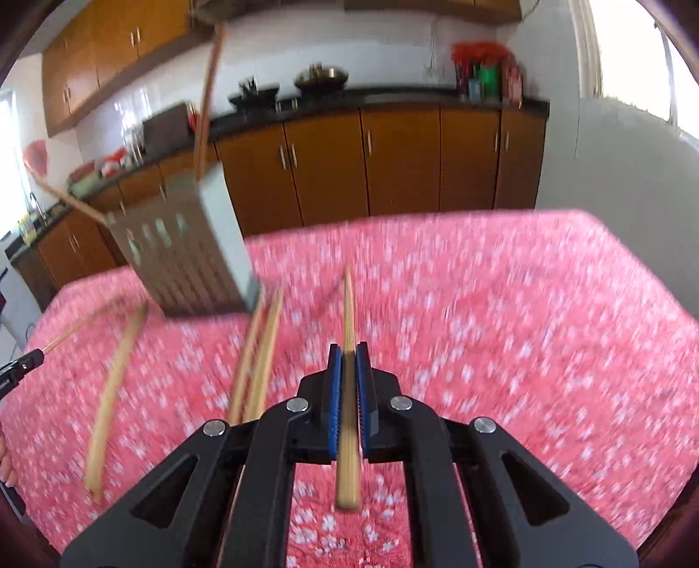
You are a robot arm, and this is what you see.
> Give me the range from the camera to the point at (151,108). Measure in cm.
Roughly 132.0 cm
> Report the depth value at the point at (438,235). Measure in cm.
Roughly 35.8 cm
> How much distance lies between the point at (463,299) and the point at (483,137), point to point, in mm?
Roughly 1432 mm
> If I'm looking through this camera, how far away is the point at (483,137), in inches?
Roughly 48.2 in
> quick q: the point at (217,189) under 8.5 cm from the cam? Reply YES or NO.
NO
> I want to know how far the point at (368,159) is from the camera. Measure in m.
Roughly 1.304 m
